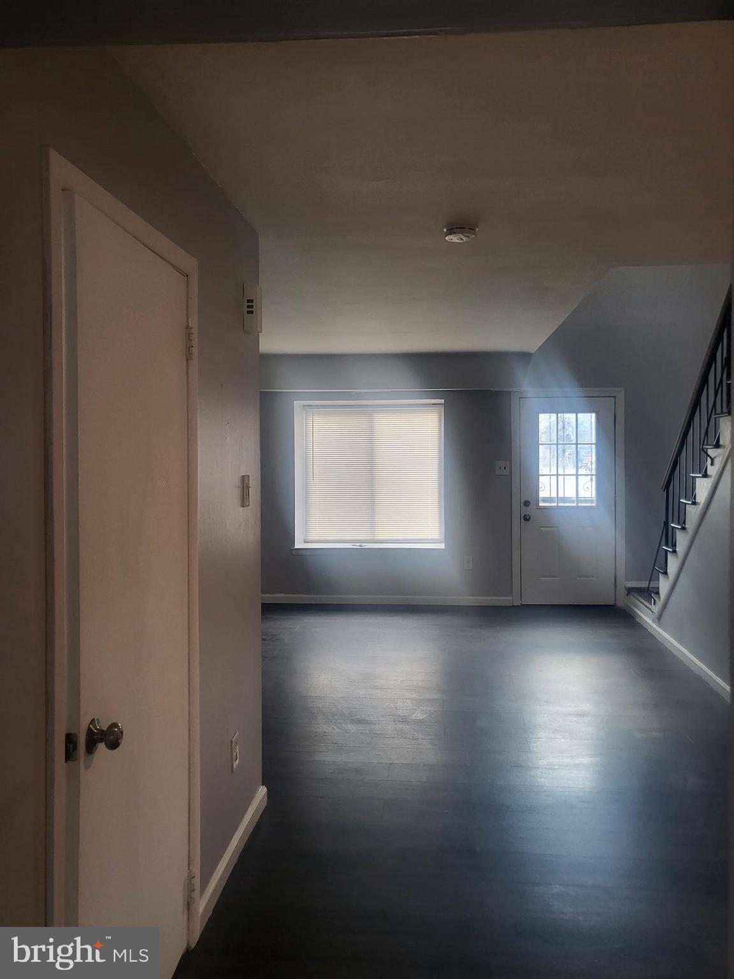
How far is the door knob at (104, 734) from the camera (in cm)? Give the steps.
Edges: (85, 736), (123, 736)
True size ≈ 8.1 cm
Size in pixels = 123 − 85 = 38 px
Focal length ≈ 730 px
Depth = focal length × true size ÷ size in pixels = 730 × 8.1 ÷ 38 = 155.6 cm
